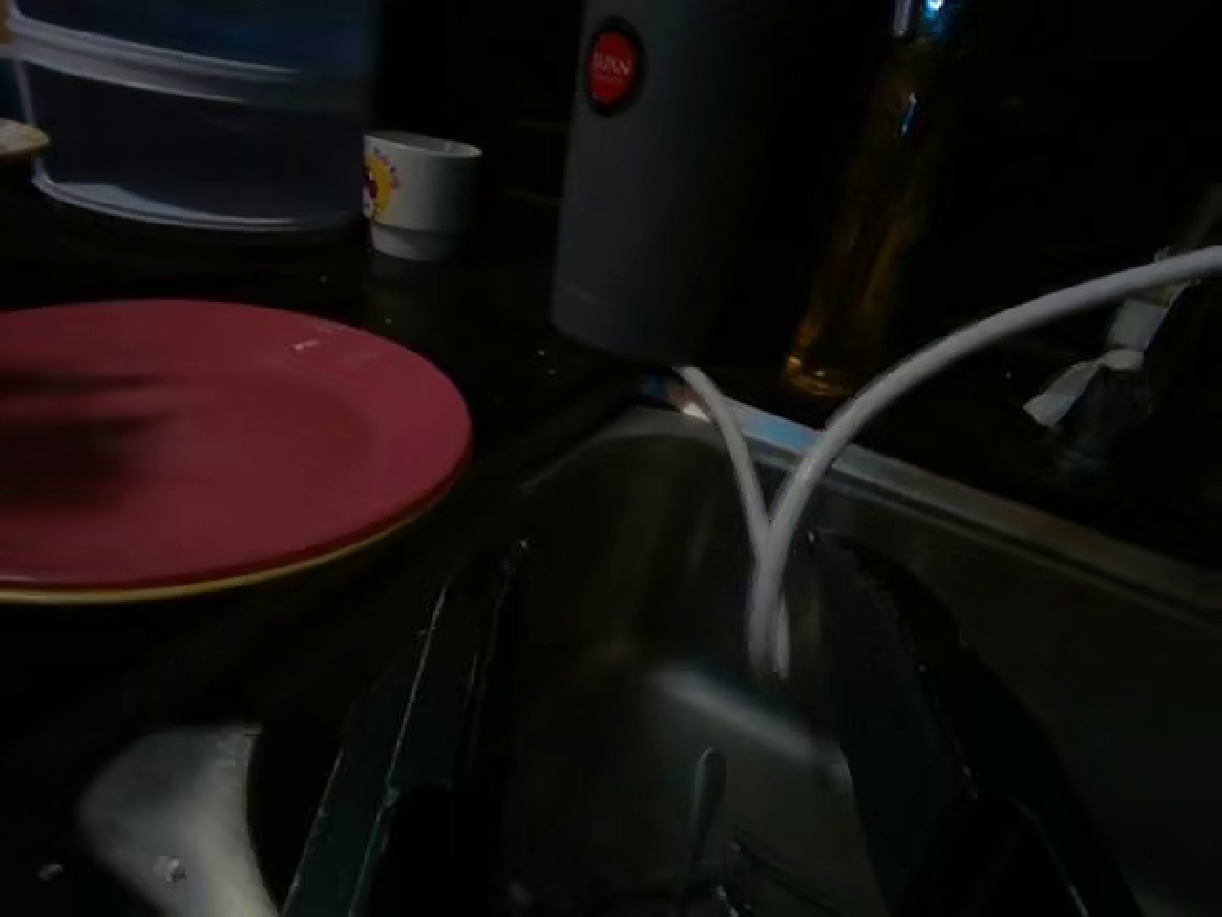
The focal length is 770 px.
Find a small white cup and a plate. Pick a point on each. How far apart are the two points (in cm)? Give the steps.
Small white cup: at (417, 191), depth ~ 55.7 cm
Plate: at (197, 447), depth ~ 29.9 cm
Gap across the image ~ 18.4 cm
Depth gap = 55.7 - 29.9 = 25.8 cm
Straight-line distance = sqrt(gap across the image**2 + depth gap**2) = sqrt(18.4**2 + 25.8**2) = 31.7 cm
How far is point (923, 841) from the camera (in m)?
0.072
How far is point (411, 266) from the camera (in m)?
0.573
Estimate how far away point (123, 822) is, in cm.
19.2
